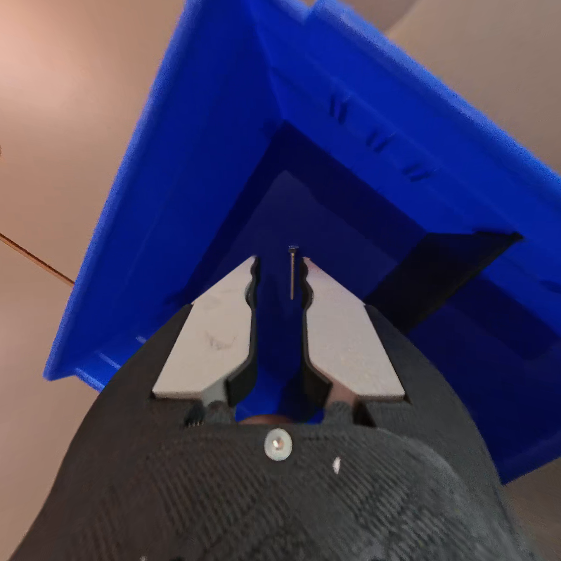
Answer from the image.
The estimated depth of point (559,498) from the camera is 22.1 cm.
Out of point (207,310) and the blue bin near (194,182), the one further from the camera is the blue bin near (194,182).
Seen from the camera, point (65,445) lies at a depth of 32.3 cm.
